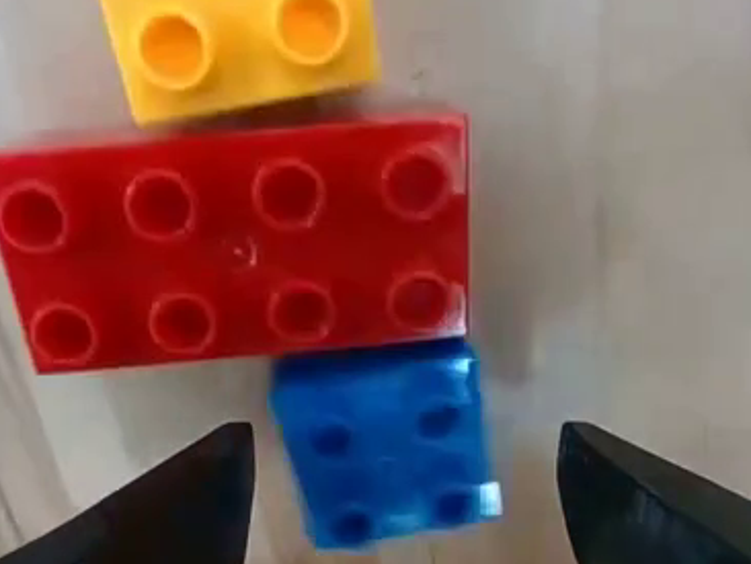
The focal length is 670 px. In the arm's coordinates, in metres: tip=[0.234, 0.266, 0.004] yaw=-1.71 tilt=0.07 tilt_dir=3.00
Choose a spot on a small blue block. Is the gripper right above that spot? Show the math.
Small blue block: at (380, 448)
Spot straight below the gripper: (414, 456)
Gap right in the image: about -0.006 m
Gap up in the image: about 0.007 m
Image right, in the arm's axes = (cos(yaw), sin(yaw)) = (cos(-1.71), sin(-1.71)) = (-0.139, -0.990)
Image up, in the arm's axes = (-sin(yaw), cos(yaw)) = (0.990, -0.139)
Move = gap right * image right + gap up * image up = -0.006 * (-0.139, -0.990) + 0.007 * (0.990, -0.139) = (0.008, 0.005) m
Target = tip + move = (0.234, 0.266) + (0.008, 0.005) = (0.242, 0.271) m
Length of the move = sqrt(0.008^2 + 0.005^2) = 0.009 m
Lined up (within 0.02 m)? 0.009 < 0.02, so yes
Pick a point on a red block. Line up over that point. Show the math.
Red block: at (228, 243)
Spot straight below the gripper: (414, 456)
Gap right in the image: about -0.026 m
Gap up in the image: about 0.039 m
Image right, in the arm's axes = (cos(yaw), sin(yaw)) = (cos(-1.71), sin(-1.71)) = (-0.139, -0.990)
Image up, in the arm's axes = (-sin(yaw), cos(yaw)) = (0.990, -0.139)
Move = gap right * image right + gap up * image up = -0.026 * (-0.139, -0.990) + 0.039 * (0.990, -0.139) = (0.042, 0.020) m
Target = tip + move = (0.234, 0.266) + (0.042, 0.020) = (0.276, 0.286) m
Length of the move = sqrt(0.042^2 + 0.020^2) = 0.047 m
Lined up before moving (within 0.02 m)? 0.047 >= 0.02, so no
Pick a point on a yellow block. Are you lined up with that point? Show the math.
Yellow block: at (239, 39)
Spot straight below the gripper: (414, 456)
Gap right in the image: about -0.023 m
Gap up in the image: about 0.062 m
Image right, in the arm's axes = (cos(yaw), sin(yaw)) = (cos(-1.71), sin(-1.71)) = (-0.139, -0.990)
Image up, in the arm's axes = (-sin(yaw), cos(yaw)) = (0.990, -0.139)
Move = gap right * image right + gap up * image up = -0.023 * (-0.139, -0.990) + 0.062 * (0.990, -0.139) = (0.065, 0.014) m
Target = tip + move = (0.234, 0.266) + (0.065, 0.014) = (0.299, 0.280) m
Length of the move = sqrt(0.065^2 + 0.014^2) = 0.066 m
Lined up (within 0.02 m)? 0.066 >= 0.02, so no
